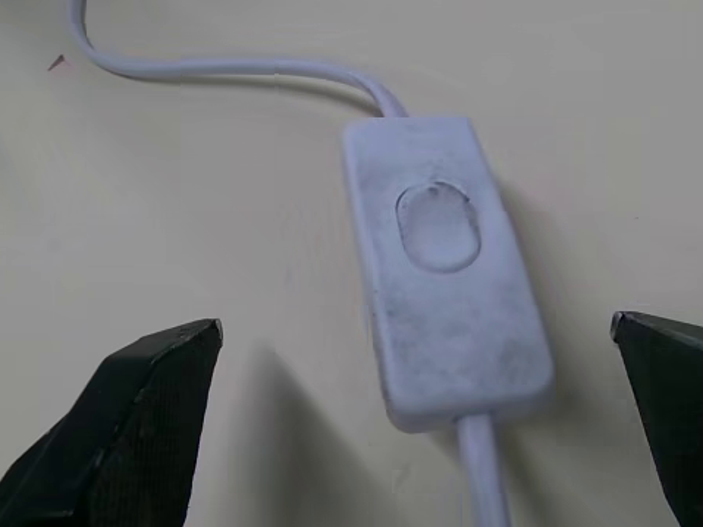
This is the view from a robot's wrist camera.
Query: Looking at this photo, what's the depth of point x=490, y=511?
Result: roughly 8.6 cm
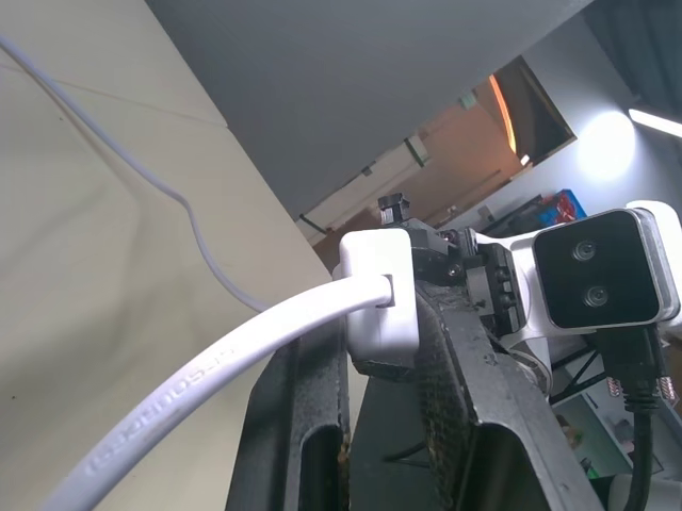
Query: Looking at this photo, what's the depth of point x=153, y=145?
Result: roughly 39.6 cm
